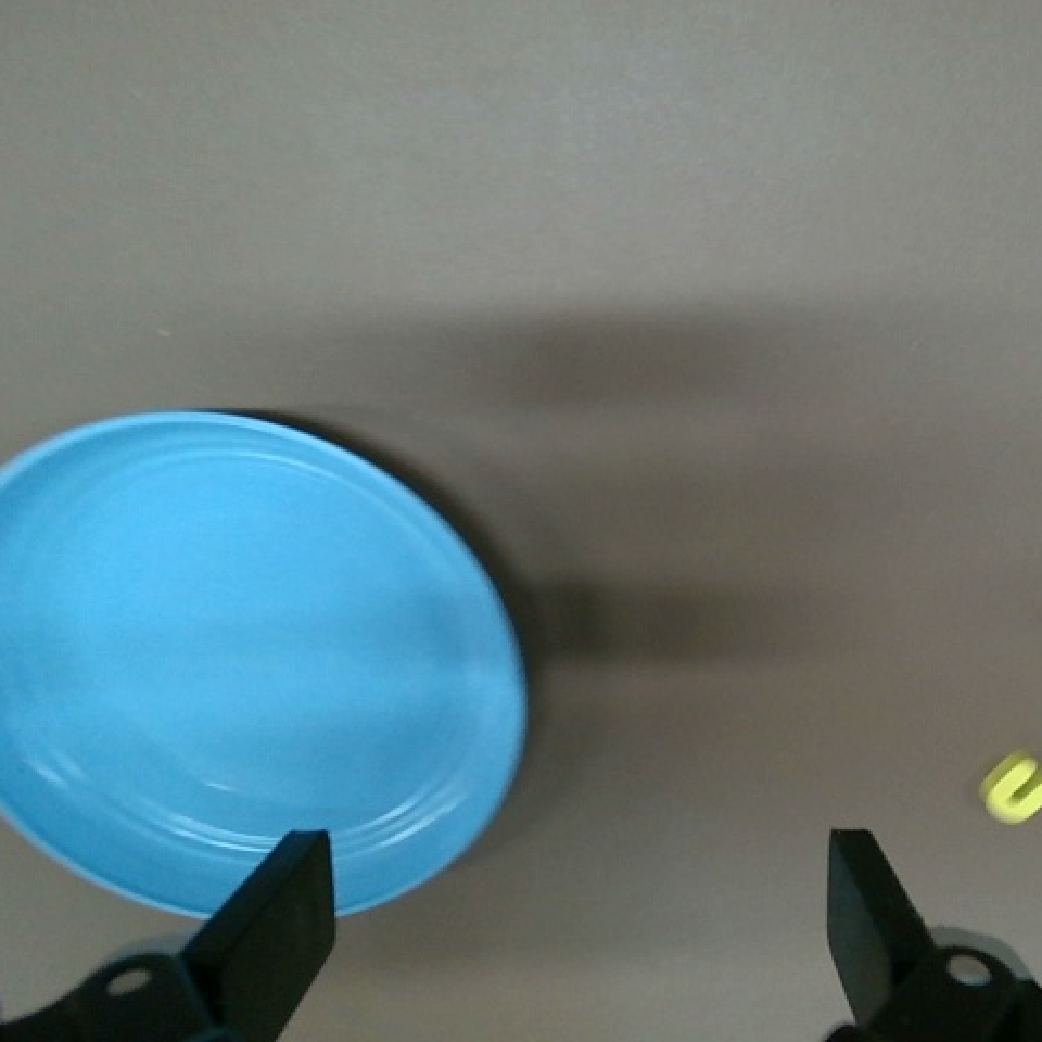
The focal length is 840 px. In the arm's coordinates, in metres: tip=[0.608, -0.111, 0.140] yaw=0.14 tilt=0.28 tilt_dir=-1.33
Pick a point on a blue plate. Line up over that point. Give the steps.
Blue plate: pixel (218, 652)
Spot straight below the gripper: (594, 558)
Gap right in the picture ≈ -0.138 m
Gap up in the picture ≈ -0.030 m
Picture right, in the arm's axes = (cos(yaw), sin(yaw)) = (cos(0.14), sin(0.14)) = (0.990, 0.140)
Picture up, in the arm's axes = (-sin(yaw), cos(yaw)) = (-0.140, 0.990)
Move = gap right × picture right + gap up × picture up = -0.138 × (0.990, 0.140) + (-0.030) × (-0.140, 0.990) = (-0.132, -0.049) m
Goal = tip + move = (0.608, -0.111) + (-0.132, -0.049) = (0.476, -0.160) m
Distance to move = √((-0.132)² + (-0.049)²) = 0.141 m
Lined up before the move (within 0.02 m)? 0.141 ≥ 0.02, so no
